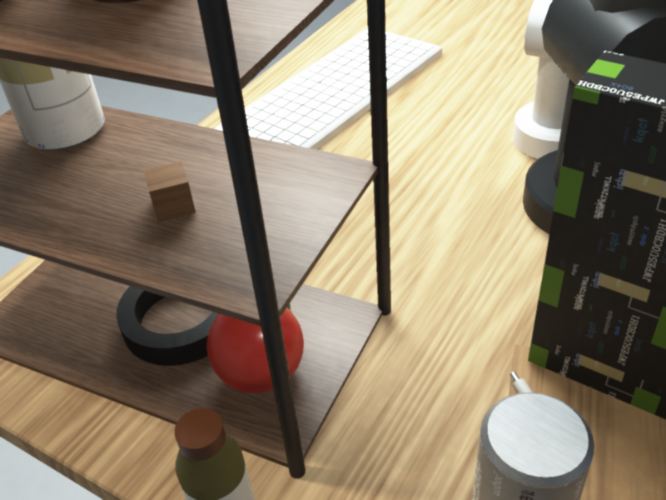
How distant is the cube near column 169, row 191 from the point at column 527, row 307, in cm? Roughly is fine. Don't use digits. Answer: Thirty-five centimetres
I'd like the distance from the camera to the bottle near column 210, row 459. (Unit: cm) Roughly is fine. Don't use digits. Answer: Forty-six centimetres
Next: the cube near column 169, row 191 or the point at column 501, row 465, which is closer to the camera? Answer: The point at column 501, row 465
Which sits further from the lens, the point at column 262, row 429 or the point at column 461, row 122? Answer: The point at column 461, row 122
